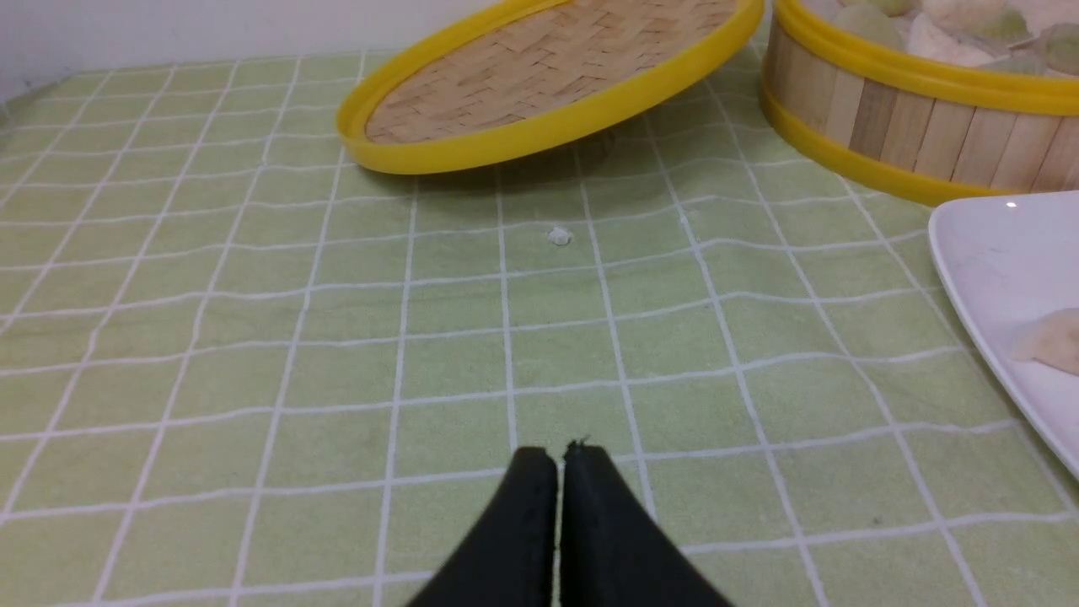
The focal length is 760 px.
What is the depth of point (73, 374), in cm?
33.7
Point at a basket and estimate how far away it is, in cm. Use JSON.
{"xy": [938, 131], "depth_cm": 37.5}
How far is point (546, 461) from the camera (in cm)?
10.7
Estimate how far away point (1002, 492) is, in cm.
26.8
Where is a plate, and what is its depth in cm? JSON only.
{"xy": [1001, 237], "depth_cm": 35.4}
